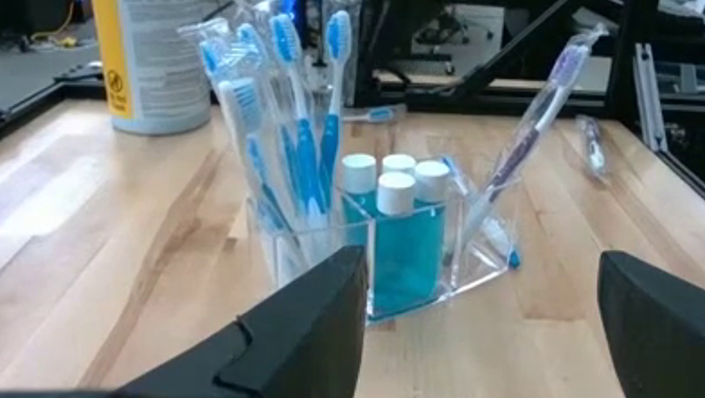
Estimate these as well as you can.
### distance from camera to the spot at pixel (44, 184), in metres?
approx. 0.577 metres

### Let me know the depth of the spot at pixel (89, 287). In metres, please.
approx. 0.438 metres

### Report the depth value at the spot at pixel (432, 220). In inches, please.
approx. 15.0 inches

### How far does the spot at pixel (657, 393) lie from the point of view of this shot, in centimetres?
approx. 8.1 centimetres

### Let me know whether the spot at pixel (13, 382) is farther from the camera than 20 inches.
no

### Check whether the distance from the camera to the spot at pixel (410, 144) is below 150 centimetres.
yes

